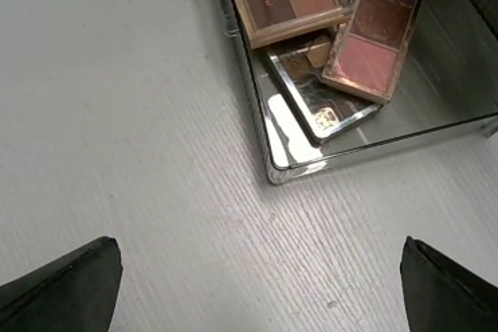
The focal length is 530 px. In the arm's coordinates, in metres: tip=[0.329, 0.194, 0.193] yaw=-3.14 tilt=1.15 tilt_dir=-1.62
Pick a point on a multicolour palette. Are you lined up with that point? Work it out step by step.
Multicolour palette: pixel (367, 58)
Going straight down, the gripper lands at: (237, 293)
Gap right in the image ≈ 0.076 m
Gap up in the image ≈ 0.146 m
Image right, in the arm's axes = (cos(yaw), sin(yaw)) = (cos(-3.14), sin(-3.14)) = (-1.000, -0.002)
Image up, in the arm's axes = (-sin(yaw), cos(yaw)) = (0.002, -1.000)
Move = gap right · image right + gap up · image up = 0.076 · (-1.000, -0.002) + 0.146 · (0.002, -1.000) = (-0.076, -0.146) m
New position = tip + move = (0.329, 0.194) + (-0.076, -0.146) = (0.253, 0.048) m
Length of the move = √((-0.076)² + (-0.146)²) = 0.165 m
Lined up (within 0.02 m)? 0.165 ≥ 0.02, so no
